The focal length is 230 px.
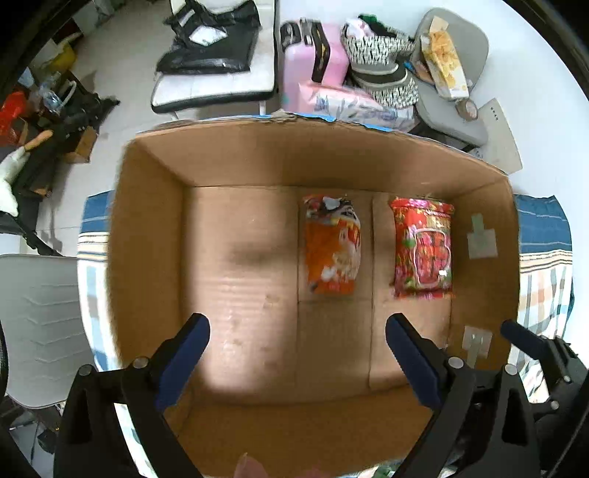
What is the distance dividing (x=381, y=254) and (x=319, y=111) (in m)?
0.674

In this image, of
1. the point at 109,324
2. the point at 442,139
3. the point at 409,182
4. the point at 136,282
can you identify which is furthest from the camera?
the point at 442,139

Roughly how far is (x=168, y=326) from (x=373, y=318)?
200 millimetres

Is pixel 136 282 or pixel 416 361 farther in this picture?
pixel 136 282

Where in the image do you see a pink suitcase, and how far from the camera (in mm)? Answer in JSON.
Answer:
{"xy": [313, 55], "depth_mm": 523}

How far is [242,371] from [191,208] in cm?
17.1

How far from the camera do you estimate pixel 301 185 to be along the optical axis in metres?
0.218

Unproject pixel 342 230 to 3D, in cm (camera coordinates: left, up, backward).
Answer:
(-3.5, 1.5, -17.5)

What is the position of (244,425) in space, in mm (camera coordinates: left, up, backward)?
(50, -167, -163)

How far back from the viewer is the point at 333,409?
191mm

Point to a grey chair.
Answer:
(41, 316)

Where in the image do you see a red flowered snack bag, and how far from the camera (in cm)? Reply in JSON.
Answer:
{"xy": [422, 247], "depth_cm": 20.1}

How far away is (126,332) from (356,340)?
0.683 ft

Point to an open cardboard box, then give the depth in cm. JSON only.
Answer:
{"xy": [236, 173], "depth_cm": 18.2}

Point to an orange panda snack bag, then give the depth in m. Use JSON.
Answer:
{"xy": [332, 245], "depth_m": 0.176}

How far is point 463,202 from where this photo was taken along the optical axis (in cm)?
21.4

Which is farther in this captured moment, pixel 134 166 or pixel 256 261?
pixel 256 261

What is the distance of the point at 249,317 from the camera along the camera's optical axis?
0.675 ft

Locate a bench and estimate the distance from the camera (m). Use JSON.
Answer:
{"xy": [216, 84], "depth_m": 0.526}

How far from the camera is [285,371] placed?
8.13 inches

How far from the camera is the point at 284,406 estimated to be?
20.0cm

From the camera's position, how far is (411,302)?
0.746ft

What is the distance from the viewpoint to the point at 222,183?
0.201 m
